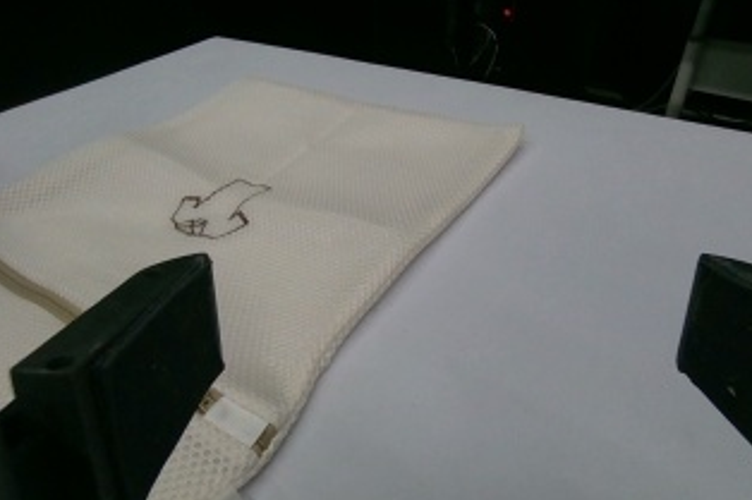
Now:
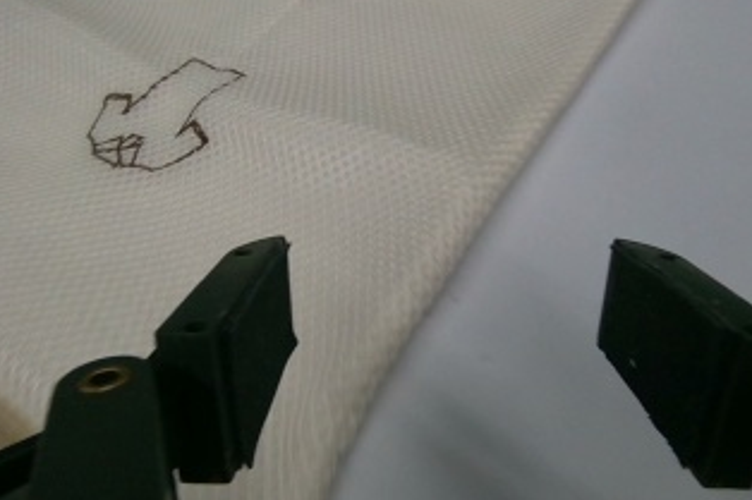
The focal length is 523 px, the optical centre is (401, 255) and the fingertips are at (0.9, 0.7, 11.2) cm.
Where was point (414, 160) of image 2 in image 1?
[371, 232]
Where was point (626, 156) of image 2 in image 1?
[499, 235]
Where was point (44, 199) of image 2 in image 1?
[143, 253]
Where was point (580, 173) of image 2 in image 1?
[470, 243]
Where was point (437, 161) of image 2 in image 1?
[384, 233]
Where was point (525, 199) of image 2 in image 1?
[436, 256]
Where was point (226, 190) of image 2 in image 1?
[258, 249]
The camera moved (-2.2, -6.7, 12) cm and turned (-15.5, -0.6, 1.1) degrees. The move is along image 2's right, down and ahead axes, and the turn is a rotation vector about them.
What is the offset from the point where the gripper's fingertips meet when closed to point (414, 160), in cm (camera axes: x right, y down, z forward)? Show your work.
Match in image 1: (371, 232)
Lens distortion: small
Without the rotation = (371, 232) rotated by (15.5, 0.6, -1.1) degrees = (373, 86)
Parallax in y = 86 − 160 = -74 px
Pixels from centre = 86 − 255 = -169 px
Depth = (focal length × move down − pixels from centre × move ahead) ÷ parallax = (523 × (-6.7) − (-169) × 12) ÷ (-74) = (-3504.1 − (-2028)) ÷ (-74) = -1476.1 ÷ (-74) = 19.9 cm
Right of the camera = (x − centre x) × depth ÷ focal length = (414 − 401) × 19.9 ÷ 523 = 0.5 cm
Down from the camera = (y − centre y) × depth ÷ focal length = (160 − 255) × 19.9 ÷ 523 = -3.6 cm
Offset = (right, down, depth) − fingertips = (0.5, -3.6, 19.9) − (0.9, 0.7, 11.2) = (-0.4, -4.3, 8.7) cm
Would closing now pinch that exact spot? no
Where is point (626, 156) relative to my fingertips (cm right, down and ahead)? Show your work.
Match in image 1: (499, 235)
Lens distortion: small
Without the rotation = (499, 235) rotated by (15.5, 0.6, -1.1) degrees = (508, 86)
Parallax in x = 508 − 626 = -118 px
Pixels from centre = 508 − 401 = 107 px
Depth = (focal length × move right − pixels from centre × move ahead) ÷ parallax = (523 × (-2.2) − 107 × 12) ÷ (-118) = (-1150.6 − 1284) ÷ (-118) = -2434.6 ÷ (-118) = 20.6 cm
Right of the camera = (x − centre x) × depth ÷ focal length = (626 − 401) × 20.6 ÷ 523 = 8.9 cm
Down from the camera = (y − centre y) × depth ÷ focal length = (156 − 255) × 20.6 ÷ 523 = -3.9 cm
Offset = (right, down, depth) − fingertips = (8.9, -3.9, 20.6) − (0.9, 0.7, 11.2) = (8.0, -4.6, 9.4) cm
Would closing now pinch that exact spot? no
